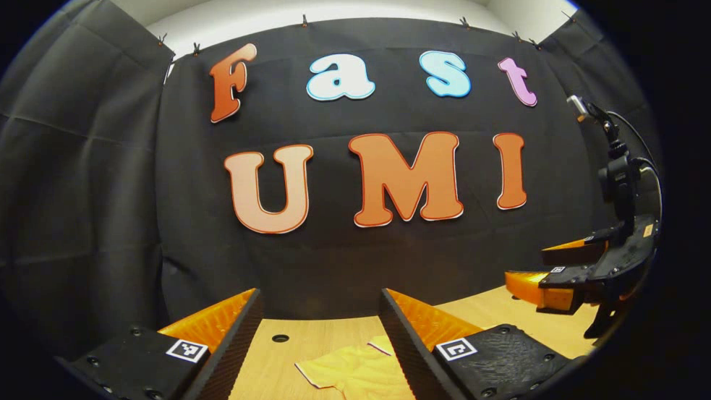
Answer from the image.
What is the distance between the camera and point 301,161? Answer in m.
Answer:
0.732 metres.
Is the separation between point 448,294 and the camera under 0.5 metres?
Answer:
No.
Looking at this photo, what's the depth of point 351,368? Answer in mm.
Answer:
407 millimetres.
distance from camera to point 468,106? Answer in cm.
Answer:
74.4 centimetres.
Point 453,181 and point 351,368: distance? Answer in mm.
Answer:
708 millimetres.
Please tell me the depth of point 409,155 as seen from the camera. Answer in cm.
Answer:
75.5 centimetres.
